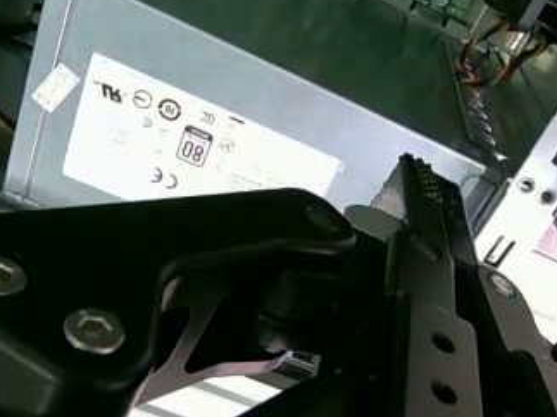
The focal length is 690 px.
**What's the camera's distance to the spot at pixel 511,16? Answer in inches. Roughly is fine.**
8 inches or so.

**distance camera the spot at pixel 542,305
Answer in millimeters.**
Roughly 410 millimeters.

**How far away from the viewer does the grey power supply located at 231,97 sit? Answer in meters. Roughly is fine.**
0.20 meters.

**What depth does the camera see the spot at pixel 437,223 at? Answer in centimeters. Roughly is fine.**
It's roughly 14 centimeters from the lens.

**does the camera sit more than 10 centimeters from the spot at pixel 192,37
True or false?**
True

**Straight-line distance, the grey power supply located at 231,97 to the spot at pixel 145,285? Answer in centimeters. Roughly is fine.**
roughly 12 centimeters

